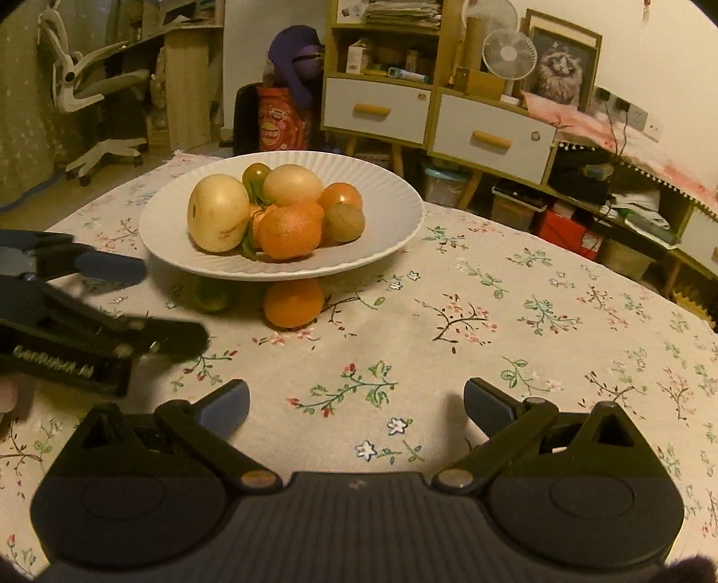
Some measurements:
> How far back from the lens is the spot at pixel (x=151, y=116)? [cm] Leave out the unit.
136.5
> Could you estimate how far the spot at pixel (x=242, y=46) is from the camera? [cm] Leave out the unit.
122.4
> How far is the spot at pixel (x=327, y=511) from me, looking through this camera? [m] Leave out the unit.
0.047
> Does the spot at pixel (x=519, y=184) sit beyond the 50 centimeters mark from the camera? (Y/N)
Y
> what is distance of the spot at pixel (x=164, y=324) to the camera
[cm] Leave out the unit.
13.8
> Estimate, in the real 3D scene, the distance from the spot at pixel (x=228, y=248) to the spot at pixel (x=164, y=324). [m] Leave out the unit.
0.077
